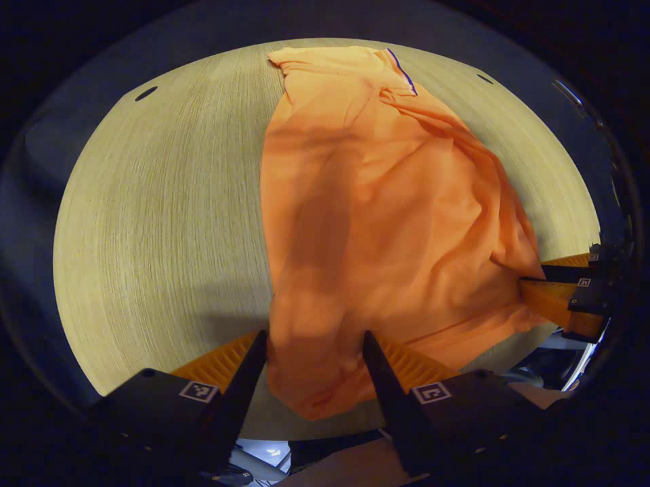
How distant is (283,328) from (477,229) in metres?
0.186

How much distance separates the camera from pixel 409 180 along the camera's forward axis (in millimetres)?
163

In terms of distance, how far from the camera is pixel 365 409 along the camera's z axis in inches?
5.00

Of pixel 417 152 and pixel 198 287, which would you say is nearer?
pixel 198 287

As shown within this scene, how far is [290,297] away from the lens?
0.449 feet

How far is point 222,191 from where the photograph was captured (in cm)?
15.4

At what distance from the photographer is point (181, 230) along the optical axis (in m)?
0.145

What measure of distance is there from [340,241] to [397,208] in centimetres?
5.4

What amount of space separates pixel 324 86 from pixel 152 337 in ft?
1.073

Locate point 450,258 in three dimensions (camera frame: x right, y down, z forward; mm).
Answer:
(104, 13, 158)

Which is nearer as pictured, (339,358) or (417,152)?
(339,358)

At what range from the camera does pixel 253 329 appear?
133 millimetres

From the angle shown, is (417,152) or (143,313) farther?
(417,152)

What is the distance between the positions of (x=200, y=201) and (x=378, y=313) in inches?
6.64

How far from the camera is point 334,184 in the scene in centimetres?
15.4

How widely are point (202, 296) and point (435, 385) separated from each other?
15.6cm

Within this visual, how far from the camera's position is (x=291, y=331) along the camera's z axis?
0.131 m

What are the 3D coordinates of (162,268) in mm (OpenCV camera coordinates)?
(-130, 22, 137)

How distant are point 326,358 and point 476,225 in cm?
17.8

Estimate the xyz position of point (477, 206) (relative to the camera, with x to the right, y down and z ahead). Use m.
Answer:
(0.144, -0.040, 0.165)

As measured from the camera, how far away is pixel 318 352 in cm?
12.9
